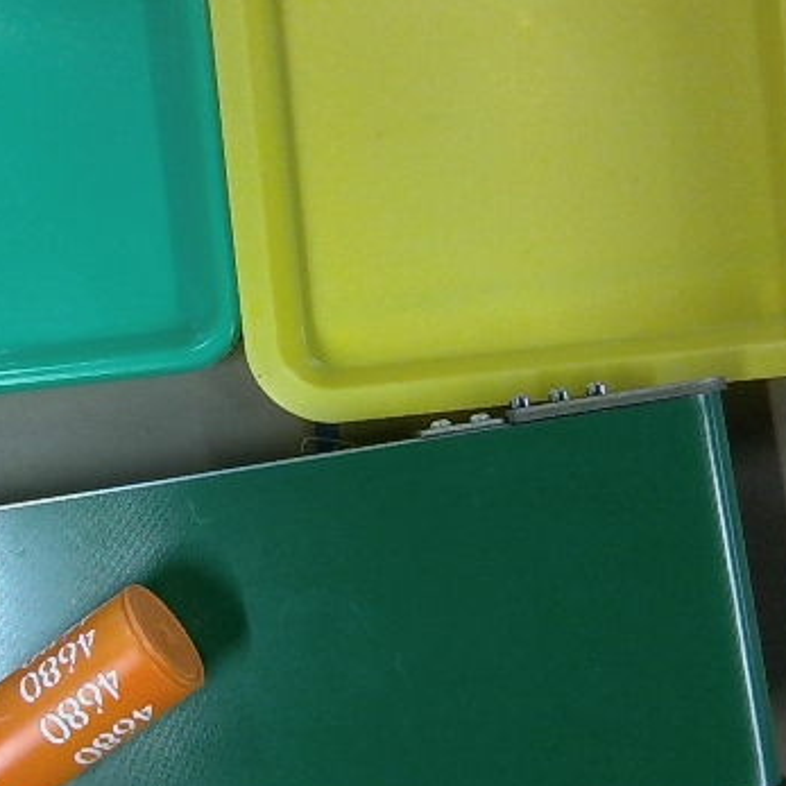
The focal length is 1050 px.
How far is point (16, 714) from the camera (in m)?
0.394
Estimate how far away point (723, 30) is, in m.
0.449
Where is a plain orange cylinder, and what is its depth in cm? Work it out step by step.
Pixel: (123, 667)
Edges: (44, 651), (117, 749)
Apparent span = sqrt((117 - 44)**2 + (749 - 651)**2) = 122 px
Actual span ~ 4.6 cm
Distance = focal length * actual span / apparent span = 1050 * 4.6 / 122 = 39.6 cm
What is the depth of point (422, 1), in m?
0.461
